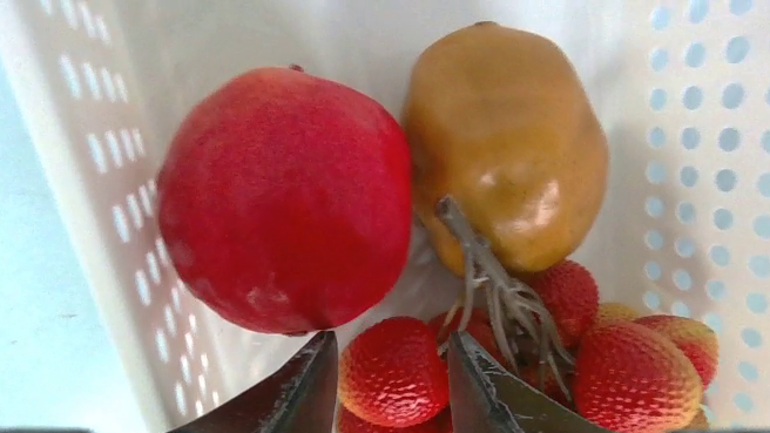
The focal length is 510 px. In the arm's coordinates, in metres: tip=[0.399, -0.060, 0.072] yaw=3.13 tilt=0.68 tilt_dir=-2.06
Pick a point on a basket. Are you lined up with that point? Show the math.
Basket: pixel (717, 153)
Going straight down, the gripper lands at: (372, 326)
Offset right in the image ≈ 0.131 m
Offset up in the image ≈ 0.054 m
Image right, in the arm's axes = (cos(yaw), sin(yaw)) = (cos(3.13), sin(3.13)) = (-1.000, 0.012)
Image up, in the arm's axes = (-sin(yaw), cos(yaw)) = (-0.012, -1.000)
Move = offset right × image right + offset up × image up = 0.131 × (-1.000, 0.012) + 0.054 × (-0.012, -1.000) = (-0.132, -0.052) m
New position = tip + move = (0.399, -0.060) + (-0.132, -0.052) = (0.267, -0.112) m
Distance to move = √((-0.132)² + (-0.052)²) = 0.142 m
Lined up (within 0.02 m)? 0.142 ≥ 0.02, so no
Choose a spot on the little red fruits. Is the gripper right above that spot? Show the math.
Little red fruits: pixel (394, 370)
Going straight down, the gripper lands at: (372, 326)
Offset right in the image ≈ 0.005 m
Offset up in the image ≈ -0.014 m
Image right, in the arm's axes = (cos(yaw), sin(yaw)) = (cos(3.13), sin(3.13)) = (-1.000, 0.012)
Image up, in the arm's axes = (-sin(yaw), cos(yaw)) = (-0.012, -1.000)
Move = offset right × image right + offset up × image up = 0.005 × (-1.000, 0.012) + (-0.014) × (-0.012, -1.000) = (-0.005, 0.014) m
New position = tip + move = (0.399, -0.060) + (-0.005, 0.014) = (0.394, -0.046) m
Distance to move = √((-0.005)² + 0.014²) = 0.015 m
Lined up (within 0.02 m)? 0.015 < 0.02, so yes
